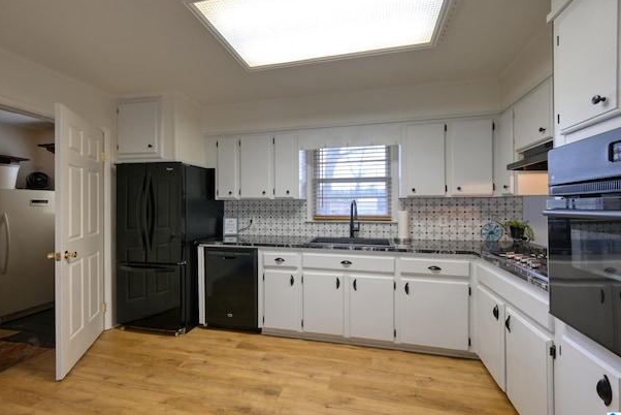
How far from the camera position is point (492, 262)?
1844 mm

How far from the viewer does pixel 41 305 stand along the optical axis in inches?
136

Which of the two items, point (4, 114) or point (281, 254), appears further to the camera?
point (4, 114)

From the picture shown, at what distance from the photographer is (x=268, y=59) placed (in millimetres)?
1994

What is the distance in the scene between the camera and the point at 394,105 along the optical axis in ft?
8.82

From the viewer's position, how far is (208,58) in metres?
2.15

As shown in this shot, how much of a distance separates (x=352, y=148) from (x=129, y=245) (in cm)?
256

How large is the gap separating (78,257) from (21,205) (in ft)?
6.09

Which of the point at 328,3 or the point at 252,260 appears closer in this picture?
the point at 328,3

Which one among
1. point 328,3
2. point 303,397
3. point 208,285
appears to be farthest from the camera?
point 208,285

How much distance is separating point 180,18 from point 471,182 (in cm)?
262

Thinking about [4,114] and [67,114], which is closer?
[67,114]

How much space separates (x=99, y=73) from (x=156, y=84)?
1.42 ft

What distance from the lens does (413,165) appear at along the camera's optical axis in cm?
262

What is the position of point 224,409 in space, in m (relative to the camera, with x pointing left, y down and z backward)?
(0.54, 1.26, -1.70)

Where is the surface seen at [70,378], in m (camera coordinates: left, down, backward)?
(1.78, 1.27, -2.04)

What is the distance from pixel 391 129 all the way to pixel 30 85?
10.2 ft

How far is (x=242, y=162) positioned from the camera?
3.07 meters

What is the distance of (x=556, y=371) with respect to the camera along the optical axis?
1207 mm

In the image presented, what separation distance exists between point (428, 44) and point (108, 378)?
10.8 feet

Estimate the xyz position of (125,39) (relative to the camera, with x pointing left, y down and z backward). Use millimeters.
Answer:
(1303, -1183, -1930)

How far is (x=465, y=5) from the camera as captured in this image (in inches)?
61.4

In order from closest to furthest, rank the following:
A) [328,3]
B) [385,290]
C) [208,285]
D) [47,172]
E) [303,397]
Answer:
[328,3] → [303,397] → [385,290] → [208,285] → [47,172]
